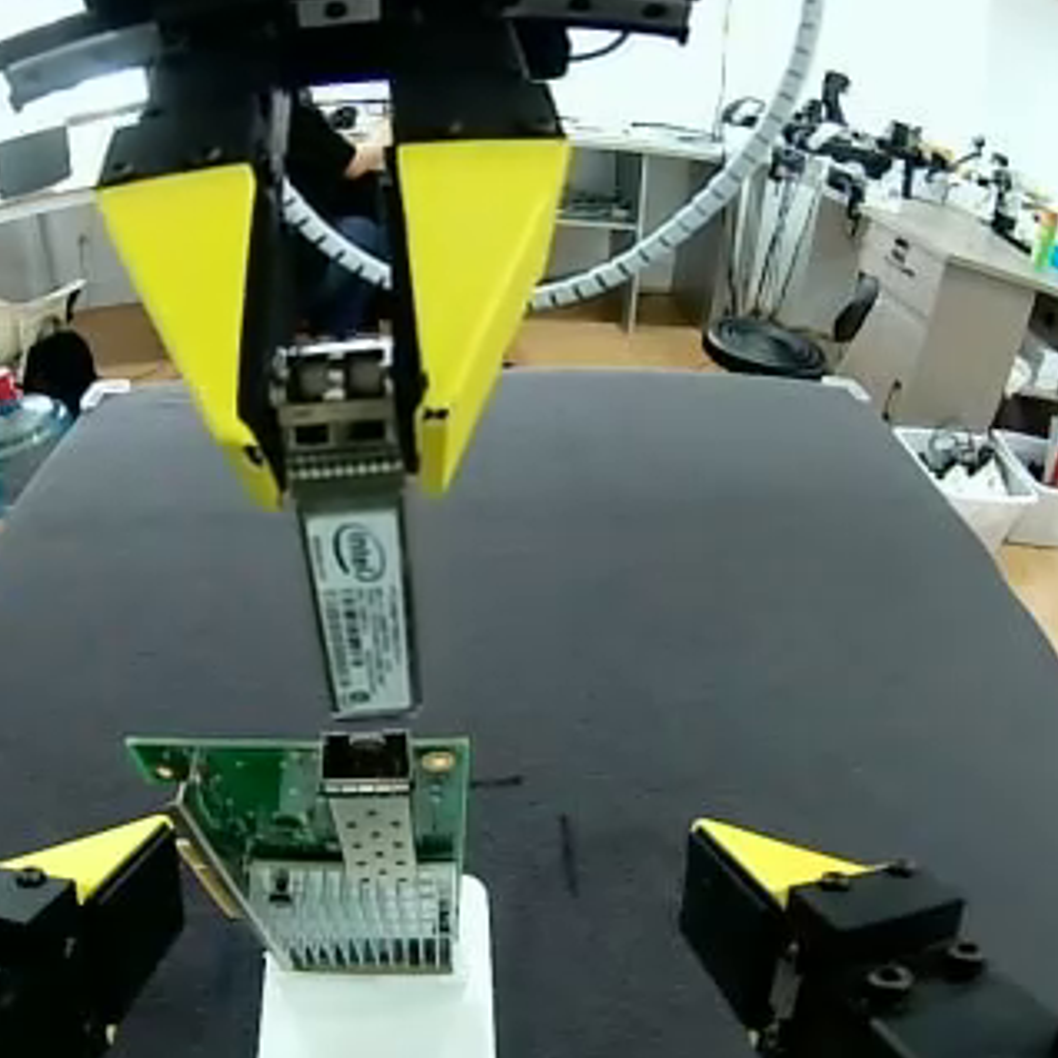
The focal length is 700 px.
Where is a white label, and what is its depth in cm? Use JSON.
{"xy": [354, 550], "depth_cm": 11.3}
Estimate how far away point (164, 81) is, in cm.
10.4
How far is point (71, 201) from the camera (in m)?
1.911
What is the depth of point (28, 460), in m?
1.329
